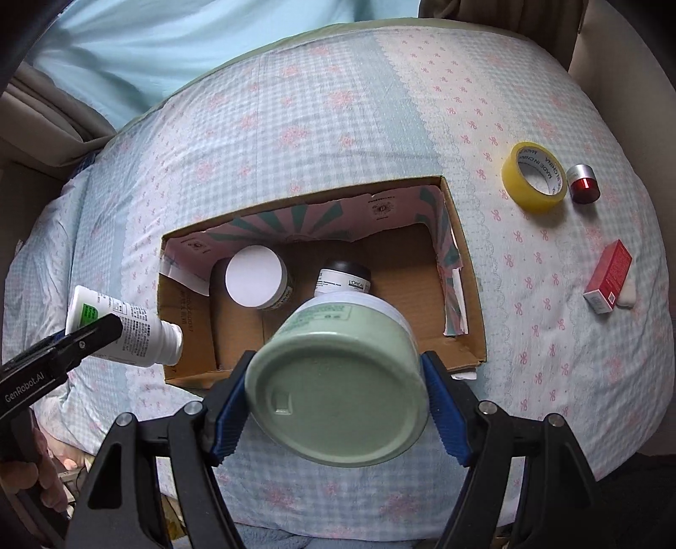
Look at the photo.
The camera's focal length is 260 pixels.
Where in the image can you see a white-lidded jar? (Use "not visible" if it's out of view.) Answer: (256,277)
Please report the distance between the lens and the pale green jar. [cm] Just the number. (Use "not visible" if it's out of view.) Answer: 8.1
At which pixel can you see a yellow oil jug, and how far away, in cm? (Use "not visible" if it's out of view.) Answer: not visible
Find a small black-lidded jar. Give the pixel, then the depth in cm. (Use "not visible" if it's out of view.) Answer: (344,279), 25.8 cm
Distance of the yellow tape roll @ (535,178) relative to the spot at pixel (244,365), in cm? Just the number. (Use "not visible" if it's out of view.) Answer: 42.1
